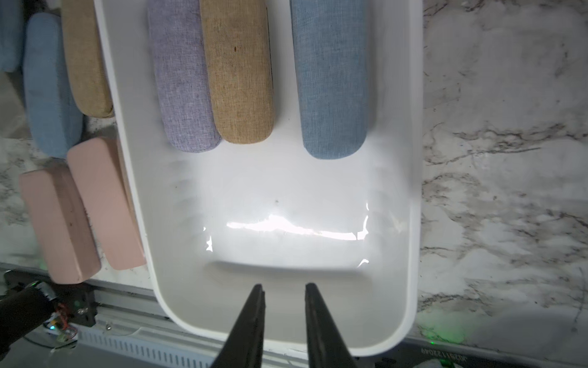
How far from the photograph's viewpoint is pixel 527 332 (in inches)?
9.03

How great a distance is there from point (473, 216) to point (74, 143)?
1.544 feet

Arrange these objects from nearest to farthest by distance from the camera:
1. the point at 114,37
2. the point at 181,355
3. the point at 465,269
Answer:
the point at 114,37 < the point at 465,269 < the point at 181,355

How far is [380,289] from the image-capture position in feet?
0.68

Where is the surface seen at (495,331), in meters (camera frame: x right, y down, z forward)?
(0.215, 0.147, 0.235)

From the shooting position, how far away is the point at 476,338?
0.24 meters

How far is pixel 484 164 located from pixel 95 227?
0.45 meters

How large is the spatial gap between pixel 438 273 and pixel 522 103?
0.554 ft

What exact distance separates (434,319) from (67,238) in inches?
19.13

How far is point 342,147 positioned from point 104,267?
398 mm

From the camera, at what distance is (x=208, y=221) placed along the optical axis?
262 millimetres

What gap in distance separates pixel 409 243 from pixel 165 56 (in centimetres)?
26.2

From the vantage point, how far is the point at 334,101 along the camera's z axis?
0.598 ft

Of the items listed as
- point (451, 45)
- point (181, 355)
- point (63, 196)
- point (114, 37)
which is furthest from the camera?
point (181, 355)

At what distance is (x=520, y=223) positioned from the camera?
0.21 metres

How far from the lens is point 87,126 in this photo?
0.28m

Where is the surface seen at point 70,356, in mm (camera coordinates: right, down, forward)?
(-403, 290, 367)

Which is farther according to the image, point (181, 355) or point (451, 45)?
point (181, 355)

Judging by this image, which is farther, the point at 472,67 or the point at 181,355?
the point at 181,355

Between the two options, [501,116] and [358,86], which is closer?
[358,86]

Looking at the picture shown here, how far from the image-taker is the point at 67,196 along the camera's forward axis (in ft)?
0.95

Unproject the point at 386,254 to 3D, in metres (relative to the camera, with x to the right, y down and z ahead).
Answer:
(0.090, 0.064, 0.211)

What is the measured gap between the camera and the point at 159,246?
8.46 inches
